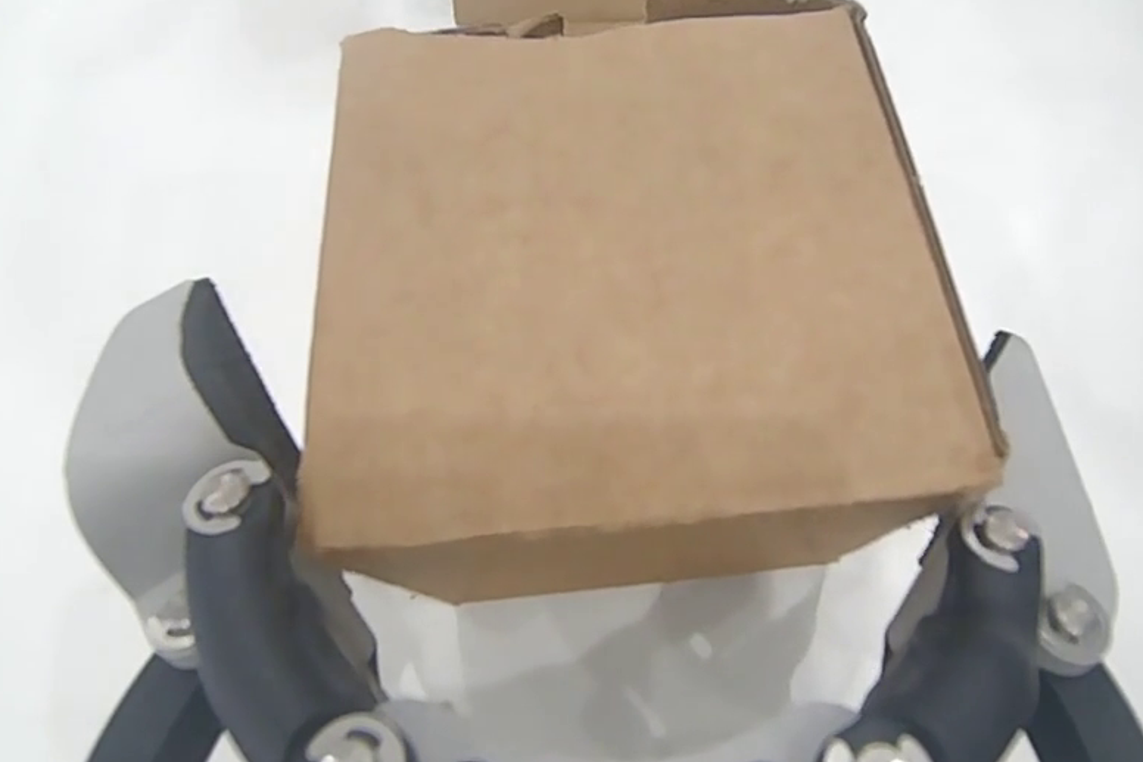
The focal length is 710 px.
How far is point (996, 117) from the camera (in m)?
0.206
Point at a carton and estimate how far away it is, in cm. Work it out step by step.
Position in the image: (616, 252)
Endpoints: (316, 295), (936, 230)
Size in the image = sqrt((936 - 316)**2 + (295 - 230)**2) = 623 px
Real size ~ 8.1 cm
Depth = focal length * real size / size in the image = 710 * 8.1 / 623 = 9.2 cm
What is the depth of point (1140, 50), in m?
0.219
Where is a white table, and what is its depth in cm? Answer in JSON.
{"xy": [15, 134], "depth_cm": 20.5}
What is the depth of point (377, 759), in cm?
5.9
